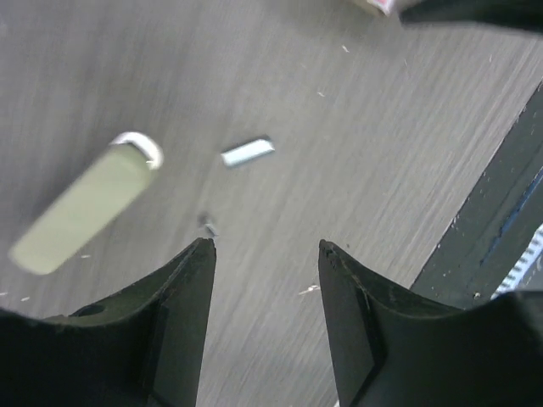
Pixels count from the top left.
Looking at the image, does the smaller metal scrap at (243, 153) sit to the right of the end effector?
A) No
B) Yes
A) No
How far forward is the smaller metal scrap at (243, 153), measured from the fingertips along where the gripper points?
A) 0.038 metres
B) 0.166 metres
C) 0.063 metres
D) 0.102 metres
D) 0.102 metres
